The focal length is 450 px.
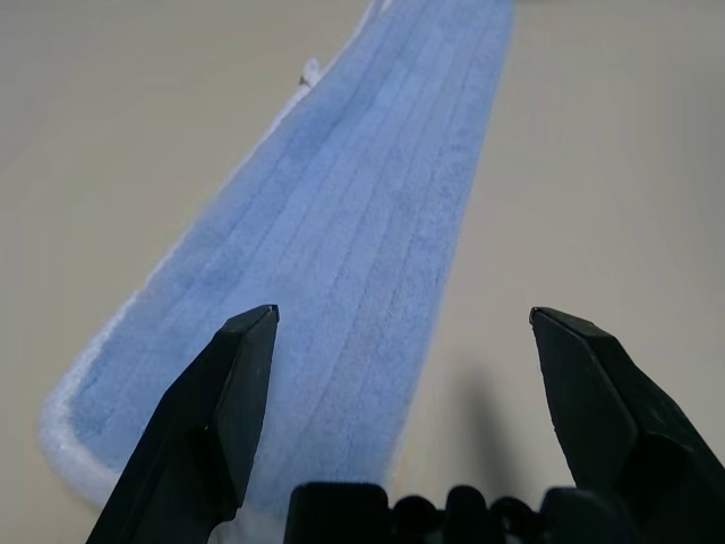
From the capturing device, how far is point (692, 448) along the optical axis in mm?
69

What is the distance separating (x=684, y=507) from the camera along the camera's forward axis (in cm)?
6.8

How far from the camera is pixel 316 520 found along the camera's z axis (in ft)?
0.204

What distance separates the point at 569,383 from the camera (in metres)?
0.098

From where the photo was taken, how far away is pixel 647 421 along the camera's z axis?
7.4cm

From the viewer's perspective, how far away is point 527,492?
0.456 ft
